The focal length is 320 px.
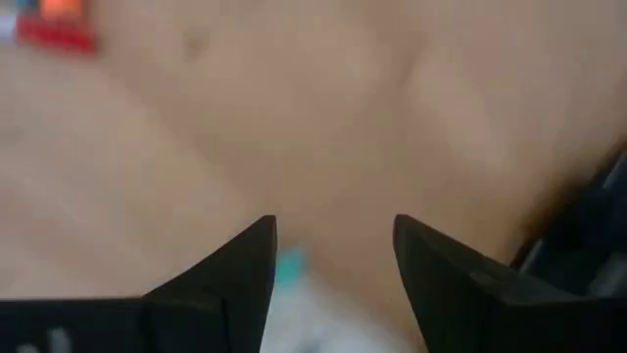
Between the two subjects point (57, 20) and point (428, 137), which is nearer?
point (57, 20)

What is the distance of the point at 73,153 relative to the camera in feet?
0.678

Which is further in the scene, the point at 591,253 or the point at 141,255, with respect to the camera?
the point at 591,253

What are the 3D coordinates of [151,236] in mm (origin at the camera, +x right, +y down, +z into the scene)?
(-114, 44, 224)

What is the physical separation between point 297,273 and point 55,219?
17.2 centimetres

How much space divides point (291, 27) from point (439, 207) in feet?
0.585

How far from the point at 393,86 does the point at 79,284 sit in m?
0.266

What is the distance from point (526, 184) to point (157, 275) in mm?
306

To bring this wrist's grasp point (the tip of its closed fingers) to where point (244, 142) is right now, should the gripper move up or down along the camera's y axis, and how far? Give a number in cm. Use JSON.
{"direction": "up", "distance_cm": 4.1}

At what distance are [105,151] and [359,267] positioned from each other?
20.2 centimetres

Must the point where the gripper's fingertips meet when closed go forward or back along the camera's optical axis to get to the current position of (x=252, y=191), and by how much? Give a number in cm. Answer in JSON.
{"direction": "forward", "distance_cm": 12.2}

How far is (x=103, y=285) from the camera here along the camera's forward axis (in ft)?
0.738

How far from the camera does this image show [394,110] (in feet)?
0.783

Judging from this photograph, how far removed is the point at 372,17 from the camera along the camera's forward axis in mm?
224

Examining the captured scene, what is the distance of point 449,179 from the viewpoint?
256 millimetres

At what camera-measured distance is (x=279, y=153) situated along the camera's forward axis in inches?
9.03

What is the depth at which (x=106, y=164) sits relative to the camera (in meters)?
0.211

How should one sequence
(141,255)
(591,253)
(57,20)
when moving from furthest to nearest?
(591,253), (141,255), (57,20)

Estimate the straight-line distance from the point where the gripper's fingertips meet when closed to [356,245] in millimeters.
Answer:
150

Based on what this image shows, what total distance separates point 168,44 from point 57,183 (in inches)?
4.63

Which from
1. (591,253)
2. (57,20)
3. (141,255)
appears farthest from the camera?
(591,253)

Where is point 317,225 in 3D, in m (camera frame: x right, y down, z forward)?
(0.004, 0.038, 0.244)

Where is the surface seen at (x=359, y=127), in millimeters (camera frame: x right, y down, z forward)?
(35, -35, 236)

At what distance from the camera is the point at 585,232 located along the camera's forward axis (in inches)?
10.26

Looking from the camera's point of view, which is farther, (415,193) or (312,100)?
(415,193)

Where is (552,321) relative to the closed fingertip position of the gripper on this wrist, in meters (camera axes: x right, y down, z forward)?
(0.027, 0.004, -0.060)

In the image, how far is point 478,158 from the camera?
258 millimetres
